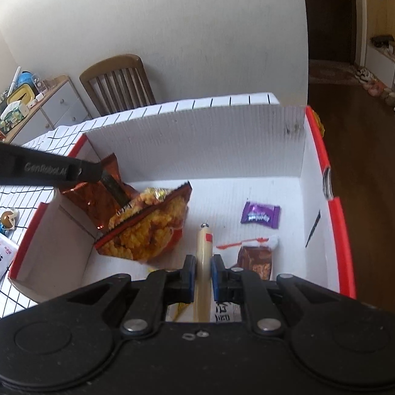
[request] Relative to the chip bag @ (150,225), how far back does the white cardboard box @ (196,143) sit?
A. 0.079 meters
B. 0.056 meters
C. 0.040 meters
[reply] B. 0.056 meters
[request] Relative to point (309,169), how far back does point (127,118) sit?
A. 0.530 meters
B. 0.273 meters
[reply] B. 0.273 meters
[request] Relative to the pale sausage stick @ (204,252), how far back does point (306,182) sit?
A. 0.089 meters
B. 0.192 meters
[reply] A. 0.089 meters
[request] Relative to point (233,367), how far back does point (341,153) sit?
A. 2.008 meters
B. 0.669 meters
C. 3.479 meters
D. 1.159 meters
[reply] D. 1.159 meters
